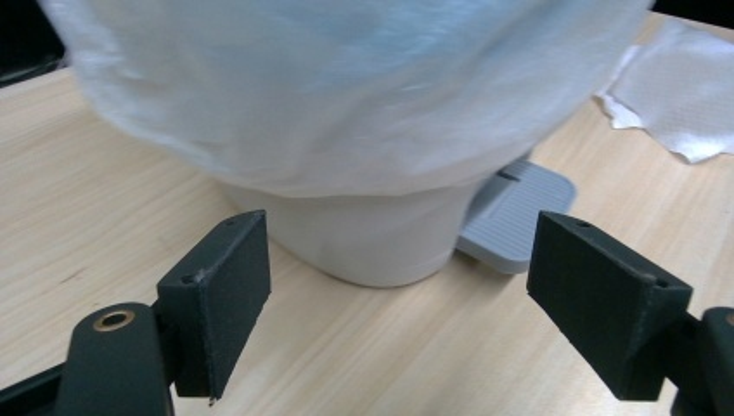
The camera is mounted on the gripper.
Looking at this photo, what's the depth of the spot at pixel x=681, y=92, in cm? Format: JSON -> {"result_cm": 25.5}
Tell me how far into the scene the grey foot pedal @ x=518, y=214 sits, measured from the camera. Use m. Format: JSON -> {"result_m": 0.179}
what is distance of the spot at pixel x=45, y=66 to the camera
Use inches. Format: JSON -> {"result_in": 69.3}
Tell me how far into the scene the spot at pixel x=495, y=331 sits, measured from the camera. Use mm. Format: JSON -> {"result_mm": 171}
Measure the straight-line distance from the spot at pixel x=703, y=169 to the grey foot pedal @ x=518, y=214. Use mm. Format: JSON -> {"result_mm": 162}
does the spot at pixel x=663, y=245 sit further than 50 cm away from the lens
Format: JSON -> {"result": false}
